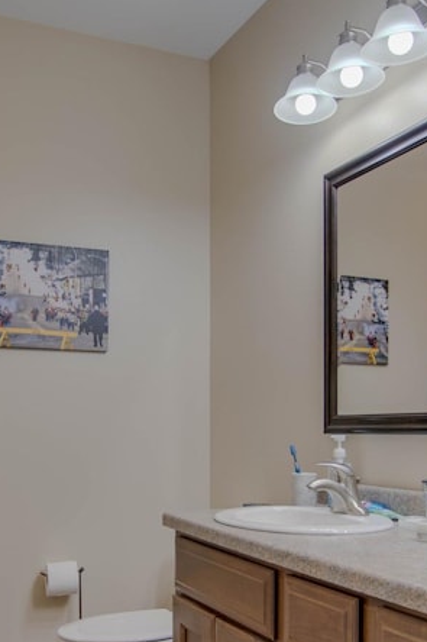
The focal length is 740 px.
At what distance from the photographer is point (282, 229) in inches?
108

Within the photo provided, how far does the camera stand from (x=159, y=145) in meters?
3.25

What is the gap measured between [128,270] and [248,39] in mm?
992

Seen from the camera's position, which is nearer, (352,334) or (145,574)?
(352,334)

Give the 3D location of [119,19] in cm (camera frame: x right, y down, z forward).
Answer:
(-37, -113, 306)

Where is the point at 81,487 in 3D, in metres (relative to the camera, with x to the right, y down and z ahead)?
(-0.53, 0.67, 2.88)

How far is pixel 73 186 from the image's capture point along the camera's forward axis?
3038 millimetres

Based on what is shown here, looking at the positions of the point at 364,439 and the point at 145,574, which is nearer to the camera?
the point at 364,439

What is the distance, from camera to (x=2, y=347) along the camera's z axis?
9.24ft

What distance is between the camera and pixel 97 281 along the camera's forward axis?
3012mm

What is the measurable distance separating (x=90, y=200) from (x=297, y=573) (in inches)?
78.0

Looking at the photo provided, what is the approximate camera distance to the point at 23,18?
3026mm

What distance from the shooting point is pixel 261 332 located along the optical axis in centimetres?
283

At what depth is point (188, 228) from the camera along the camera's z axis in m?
3.26

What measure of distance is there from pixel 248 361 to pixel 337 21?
1.18 m

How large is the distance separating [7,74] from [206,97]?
0.85m

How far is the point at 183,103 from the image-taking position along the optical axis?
3.33 metres

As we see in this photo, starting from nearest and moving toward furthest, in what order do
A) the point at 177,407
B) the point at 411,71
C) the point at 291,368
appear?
the point at 411,71
the point at 291,368
the point at 177,407

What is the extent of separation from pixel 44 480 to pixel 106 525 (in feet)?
1.04

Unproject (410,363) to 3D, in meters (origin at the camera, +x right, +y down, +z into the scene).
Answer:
(0.54, 0.12, 2.04)

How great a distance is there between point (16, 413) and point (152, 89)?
1.47m

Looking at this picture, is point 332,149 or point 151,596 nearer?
point 332,149

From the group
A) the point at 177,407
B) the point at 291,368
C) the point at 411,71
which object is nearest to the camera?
the point at 411,71
